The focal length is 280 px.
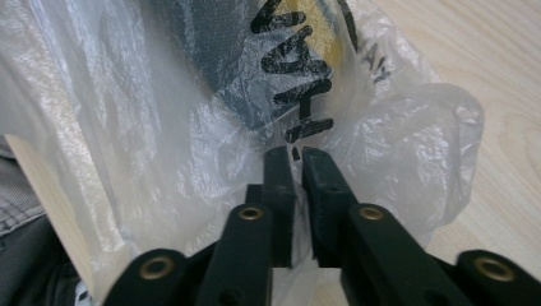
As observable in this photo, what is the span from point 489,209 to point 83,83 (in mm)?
243

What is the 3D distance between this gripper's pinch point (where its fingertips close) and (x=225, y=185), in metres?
0.04

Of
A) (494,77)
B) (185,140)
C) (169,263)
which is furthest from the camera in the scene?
(494,77)

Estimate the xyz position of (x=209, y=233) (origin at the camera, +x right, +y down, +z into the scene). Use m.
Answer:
(-0.029, 0.040, 0.136)

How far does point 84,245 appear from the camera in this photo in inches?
6.53

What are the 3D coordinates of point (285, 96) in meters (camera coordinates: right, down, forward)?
(0.006, -0.023, 0.115)

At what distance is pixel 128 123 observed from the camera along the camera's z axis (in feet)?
0.52

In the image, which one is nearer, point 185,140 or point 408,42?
point 185,140

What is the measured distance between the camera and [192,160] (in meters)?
0.14

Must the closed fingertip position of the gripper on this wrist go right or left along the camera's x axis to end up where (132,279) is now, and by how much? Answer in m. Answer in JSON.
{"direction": "left", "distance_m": 0.035}

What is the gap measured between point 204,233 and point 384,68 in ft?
0.44

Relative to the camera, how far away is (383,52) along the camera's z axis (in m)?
0.16

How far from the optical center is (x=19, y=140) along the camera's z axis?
7.38 inches

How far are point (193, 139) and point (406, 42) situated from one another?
145 millimetres

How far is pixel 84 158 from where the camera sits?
157mm

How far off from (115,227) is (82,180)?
0.04m

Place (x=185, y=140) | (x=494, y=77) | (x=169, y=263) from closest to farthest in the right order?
1. (x=169, y=263)
2. (x=185, y=140)
3. (x=494, y=77)

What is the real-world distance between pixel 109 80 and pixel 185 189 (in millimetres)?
81

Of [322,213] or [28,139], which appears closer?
[322,213]

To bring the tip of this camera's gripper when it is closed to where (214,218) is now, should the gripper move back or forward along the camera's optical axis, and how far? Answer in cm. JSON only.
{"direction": "forward", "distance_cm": 2.5}

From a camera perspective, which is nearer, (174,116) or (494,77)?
(174,116)

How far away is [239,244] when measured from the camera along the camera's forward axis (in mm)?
60

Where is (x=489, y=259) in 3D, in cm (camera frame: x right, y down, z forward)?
(4.4, 2.1, 5.5)

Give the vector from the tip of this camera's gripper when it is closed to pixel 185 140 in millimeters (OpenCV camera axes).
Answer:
(-53, -13, 34)

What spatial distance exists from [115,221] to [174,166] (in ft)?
0.14

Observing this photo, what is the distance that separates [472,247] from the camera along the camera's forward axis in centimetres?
14.8

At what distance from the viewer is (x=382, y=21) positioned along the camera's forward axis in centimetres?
18.1
